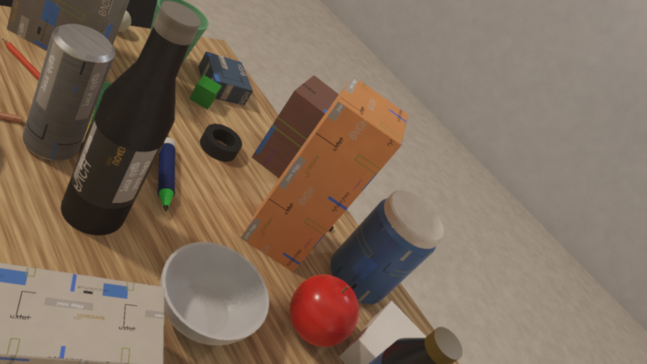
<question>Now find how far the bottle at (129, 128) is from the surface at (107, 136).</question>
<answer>0.9 inches.</answer>
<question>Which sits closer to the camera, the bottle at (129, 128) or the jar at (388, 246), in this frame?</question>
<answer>The bottle.</answer>
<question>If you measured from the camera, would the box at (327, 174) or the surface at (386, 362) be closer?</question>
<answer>The surface at (386, 362).</answer>
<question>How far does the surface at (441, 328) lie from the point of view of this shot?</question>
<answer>17.3 inches.</answer>
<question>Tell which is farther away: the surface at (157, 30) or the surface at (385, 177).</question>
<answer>The surface at (385, 177).</answer>
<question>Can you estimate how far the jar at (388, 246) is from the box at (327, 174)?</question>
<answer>4.4 inches.</answer>
